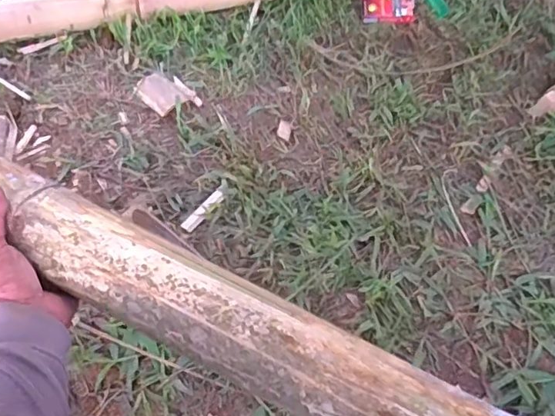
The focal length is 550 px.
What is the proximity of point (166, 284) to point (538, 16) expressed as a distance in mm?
966

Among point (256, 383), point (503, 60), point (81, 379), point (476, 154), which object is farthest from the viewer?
point (503, 60)

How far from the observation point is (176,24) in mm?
938

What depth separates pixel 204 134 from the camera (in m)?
0.84

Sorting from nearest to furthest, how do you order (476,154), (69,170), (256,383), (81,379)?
(256,383) → (81,379) → (69,170) → (476,154)

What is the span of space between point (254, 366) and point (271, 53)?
2.140ft

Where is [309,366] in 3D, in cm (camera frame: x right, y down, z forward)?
(2.5, 12.4, 42.4)

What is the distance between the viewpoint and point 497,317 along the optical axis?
0.74 metres

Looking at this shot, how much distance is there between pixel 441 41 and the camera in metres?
1.02

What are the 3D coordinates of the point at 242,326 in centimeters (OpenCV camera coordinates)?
(-2.8, 9.5, 43.7)

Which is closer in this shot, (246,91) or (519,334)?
(519,334)

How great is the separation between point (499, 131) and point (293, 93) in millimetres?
348

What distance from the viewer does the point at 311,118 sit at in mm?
891

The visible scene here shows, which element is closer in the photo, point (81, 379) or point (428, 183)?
point (81, 379)

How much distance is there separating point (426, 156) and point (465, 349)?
0.31m

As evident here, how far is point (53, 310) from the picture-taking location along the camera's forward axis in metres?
0.46

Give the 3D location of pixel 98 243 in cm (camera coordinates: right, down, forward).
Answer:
(-15.5, 3.1, 46.9)

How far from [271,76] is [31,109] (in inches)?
15.09

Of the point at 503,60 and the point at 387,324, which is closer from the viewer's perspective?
the point at 387,324

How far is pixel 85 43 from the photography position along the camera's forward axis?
2.993ft

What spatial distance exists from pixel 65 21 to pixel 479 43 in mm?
719

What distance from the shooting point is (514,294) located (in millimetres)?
763

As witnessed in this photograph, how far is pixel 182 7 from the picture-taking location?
0.96m
